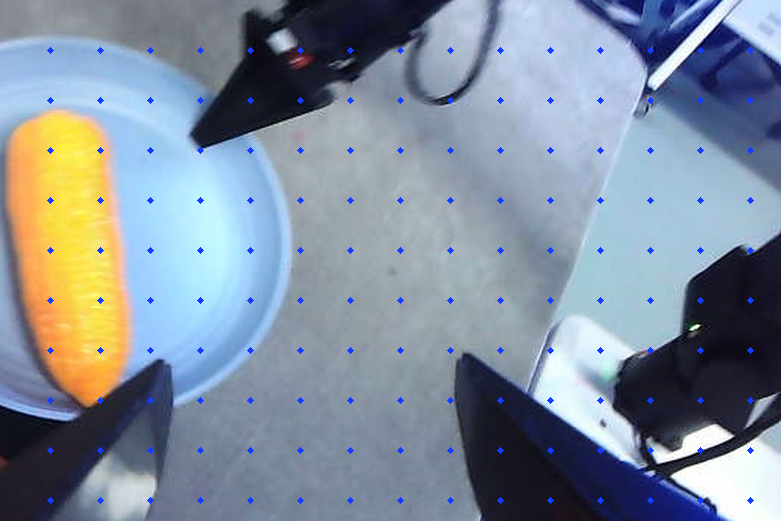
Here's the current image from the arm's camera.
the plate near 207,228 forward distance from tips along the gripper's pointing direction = 30.6 cm
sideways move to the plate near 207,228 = 7.2 cm to the left
